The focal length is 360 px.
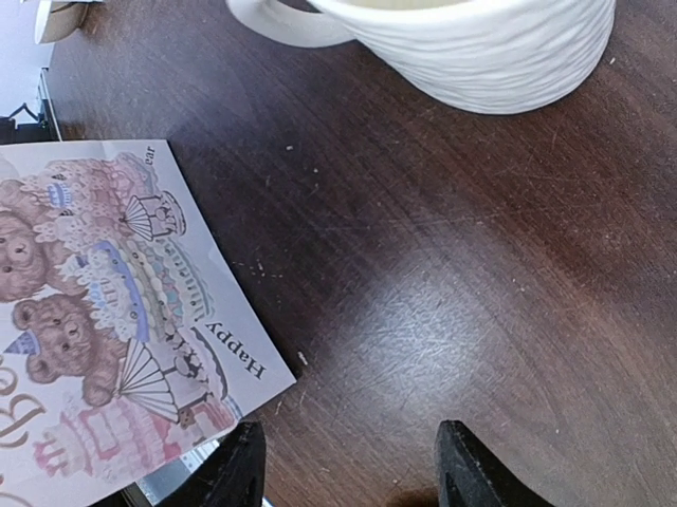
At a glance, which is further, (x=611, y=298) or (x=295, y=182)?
(x=295, y=182)

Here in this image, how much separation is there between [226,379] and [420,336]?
0.11 metres

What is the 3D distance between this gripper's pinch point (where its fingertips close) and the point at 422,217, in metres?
0.10

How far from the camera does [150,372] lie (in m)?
0.16

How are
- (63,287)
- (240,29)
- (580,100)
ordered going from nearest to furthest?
(580,100) < (63,287) < (240,29)

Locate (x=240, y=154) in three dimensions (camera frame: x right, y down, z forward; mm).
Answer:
(-63, -59, 210)

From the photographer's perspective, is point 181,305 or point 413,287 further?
point 181,305

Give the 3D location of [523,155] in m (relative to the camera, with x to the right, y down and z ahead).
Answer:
(0.071, -0.038, 0.128)

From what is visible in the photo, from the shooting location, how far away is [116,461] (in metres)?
0.12

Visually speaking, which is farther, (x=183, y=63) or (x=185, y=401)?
(x=183, y=63)

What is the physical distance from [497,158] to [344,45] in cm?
9.3

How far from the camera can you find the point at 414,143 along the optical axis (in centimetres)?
15.1

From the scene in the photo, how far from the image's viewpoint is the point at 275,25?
4.88 inches

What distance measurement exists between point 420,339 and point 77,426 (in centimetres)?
17.1

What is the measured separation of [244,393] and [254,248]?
0.09 m

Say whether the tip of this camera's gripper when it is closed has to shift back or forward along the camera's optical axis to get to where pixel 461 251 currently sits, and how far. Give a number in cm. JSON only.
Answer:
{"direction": "forward", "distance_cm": 5.7}

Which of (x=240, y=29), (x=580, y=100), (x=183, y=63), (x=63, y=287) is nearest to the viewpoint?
(x=580, y=100)

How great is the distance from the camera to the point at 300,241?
0.644 feet

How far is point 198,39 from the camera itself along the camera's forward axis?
215 millimetres

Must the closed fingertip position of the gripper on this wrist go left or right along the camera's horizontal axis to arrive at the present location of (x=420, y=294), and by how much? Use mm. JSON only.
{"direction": "right", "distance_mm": 34}

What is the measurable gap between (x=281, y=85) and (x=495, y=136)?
0.12 metres

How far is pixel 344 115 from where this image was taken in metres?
0.17

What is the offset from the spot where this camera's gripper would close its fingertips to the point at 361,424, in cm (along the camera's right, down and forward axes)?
(0.9, 5.0, 10.7)

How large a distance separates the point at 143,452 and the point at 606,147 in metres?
0.24

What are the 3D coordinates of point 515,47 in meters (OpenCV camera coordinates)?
(0.039, -0.047, 0.066)

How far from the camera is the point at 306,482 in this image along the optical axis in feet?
0.80

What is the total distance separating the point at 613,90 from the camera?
0.10m
